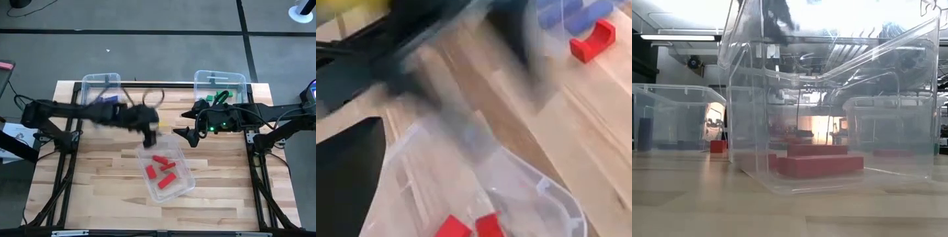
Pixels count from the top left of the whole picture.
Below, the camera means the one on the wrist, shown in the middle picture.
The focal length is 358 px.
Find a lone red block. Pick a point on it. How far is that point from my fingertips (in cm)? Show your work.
Where the fingertips would meet: pixel (516, 130), depth ≈ 10.9 cm
Lone red block: pixel (592, 42), depth ≈ 52.1 cm
Forward = object depth - fingertip depth = 52.1 - 10.9 = 41.2 cm
Right of the fingertips ≈ 15.0 cm
Down from the fingertips ≈ -5.8 cm
Total distance = √(forward² + right² + down²) = √(41.2² + 15.0² + (-5.8)²) = 44.2 cm
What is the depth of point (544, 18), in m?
0.464
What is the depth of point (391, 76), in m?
0.189
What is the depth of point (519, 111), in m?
0.499
